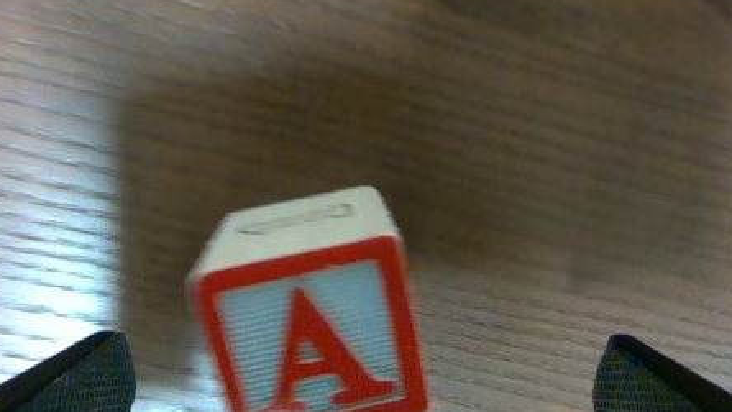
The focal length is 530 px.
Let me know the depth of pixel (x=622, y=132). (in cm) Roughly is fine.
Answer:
That's 10 cm.
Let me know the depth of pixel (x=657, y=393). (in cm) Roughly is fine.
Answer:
That's 8 cm.
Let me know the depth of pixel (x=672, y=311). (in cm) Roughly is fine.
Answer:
That's 12 cm.
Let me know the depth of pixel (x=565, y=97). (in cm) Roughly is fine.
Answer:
That's 10 cm.
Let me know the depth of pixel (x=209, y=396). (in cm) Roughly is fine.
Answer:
That's 11 cm.
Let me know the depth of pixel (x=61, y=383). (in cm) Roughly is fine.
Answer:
That's 8 cm.
